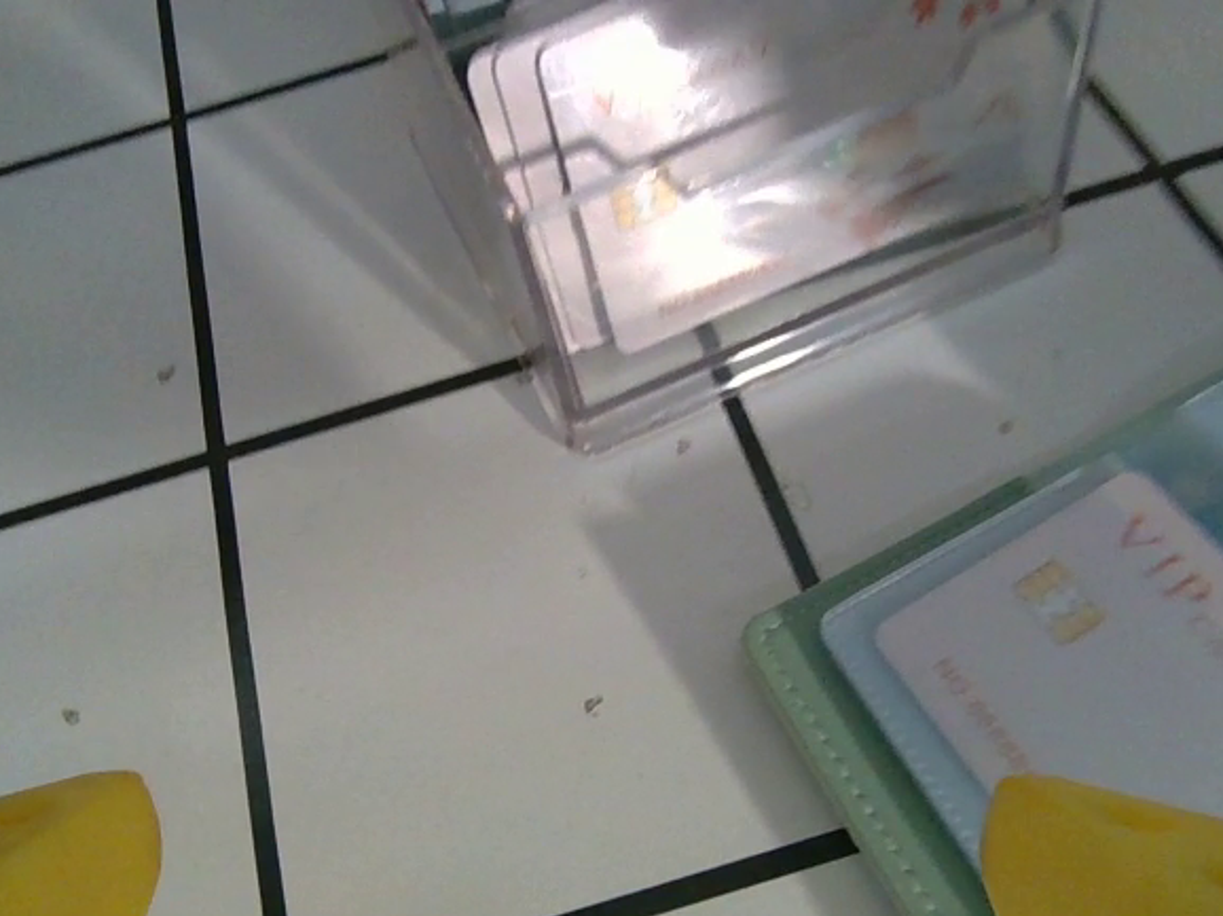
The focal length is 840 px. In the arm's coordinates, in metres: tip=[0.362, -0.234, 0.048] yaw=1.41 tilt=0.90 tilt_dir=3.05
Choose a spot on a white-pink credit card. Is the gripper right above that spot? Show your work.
White-pink credit card: pixel (1078, 637)
Going straight down, the gripper lands at: (587, 840)
Gap right in the image: about 0.075 m
Gap up in the image: about 0.027 m
Image right, in the arm's axes = (cos(yaw), sin(yaw)) = (cos(1.41), sin(1.41)) = (0.160, 0.987)
Image up, in the arm's axes = (-sin(yaw), cos(yaw)) = (-0.987, 0.160)
Move = gap right * image right + gap up * image up = 0.075 * (0.160, 0.987) + 0.027 * (-0.987, 0.160) = (-0.015, 0.078) m
New position = tip + move = (0.362, -0.234) + (-0.015, 0.078) = (0.347, -0.156) m
Distance to move = sqrt((-0.015)^2 + 0.078^2) = 0.079 m
Lined up (within 0.02 m)? 0.079 >= 0.02, so no
